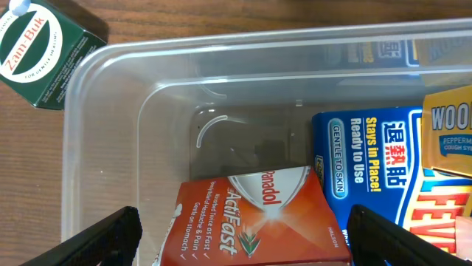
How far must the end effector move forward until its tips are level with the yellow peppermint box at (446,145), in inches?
Looks like 1.2 in.
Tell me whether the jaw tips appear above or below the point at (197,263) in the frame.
In the frame, the jaw tips are above the point at (197,263).
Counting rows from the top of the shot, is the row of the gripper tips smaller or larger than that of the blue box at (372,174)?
The row number is larger for the gripper tips.
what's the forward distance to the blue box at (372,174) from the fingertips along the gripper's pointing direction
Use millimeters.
I'd say 40 mm.
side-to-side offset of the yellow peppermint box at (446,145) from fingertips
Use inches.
For the yellow peppermint box at (446,145): 4.0 in to the right.
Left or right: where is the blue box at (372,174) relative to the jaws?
Hmm, right.
